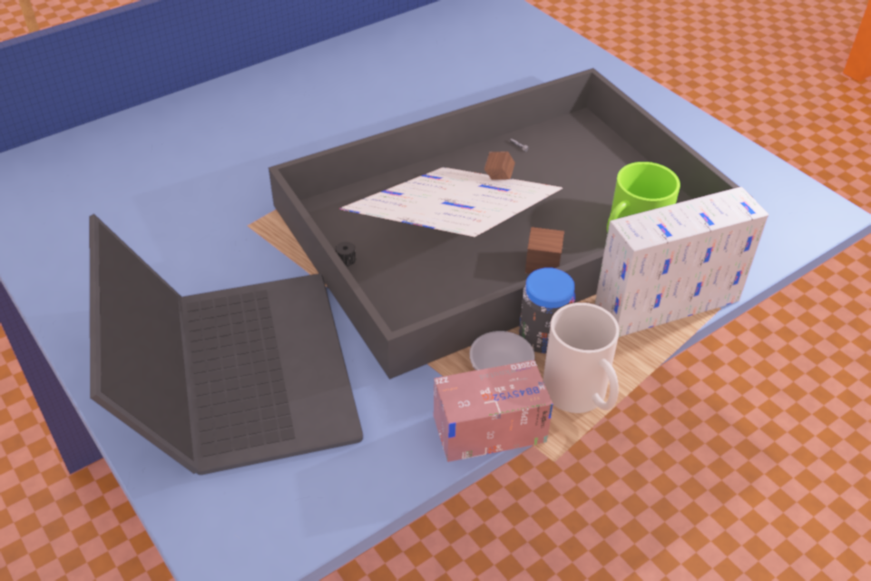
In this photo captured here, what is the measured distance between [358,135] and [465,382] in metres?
0.63

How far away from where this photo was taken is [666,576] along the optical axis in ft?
6.40

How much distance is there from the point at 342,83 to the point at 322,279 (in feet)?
1.72

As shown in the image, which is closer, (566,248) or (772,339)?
(566,248)

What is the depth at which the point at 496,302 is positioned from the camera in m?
1.24

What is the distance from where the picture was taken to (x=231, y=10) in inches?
65.78

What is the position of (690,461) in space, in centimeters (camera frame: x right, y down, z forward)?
(58.2, 39.0, 215.5)

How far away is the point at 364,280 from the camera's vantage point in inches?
53.40

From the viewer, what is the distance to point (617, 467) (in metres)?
2.14

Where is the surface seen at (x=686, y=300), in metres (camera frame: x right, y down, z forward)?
(0.342, 0.013, 1.288)

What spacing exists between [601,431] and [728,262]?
1.01 metres

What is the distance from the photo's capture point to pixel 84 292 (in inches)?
52.64

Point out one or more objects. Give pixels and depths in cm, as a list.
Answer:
- gear [346, 252]: 136.3 cm

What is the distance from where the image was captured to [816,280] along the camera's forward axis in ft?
8.48

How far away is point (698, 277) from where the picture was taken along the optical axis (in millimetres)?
1262

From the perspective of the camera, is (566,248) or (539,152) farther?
(539,152)

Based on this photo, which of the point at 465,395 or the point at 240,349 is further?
the point at 240,349

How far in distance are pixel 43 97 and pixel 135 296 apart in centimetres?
56.3
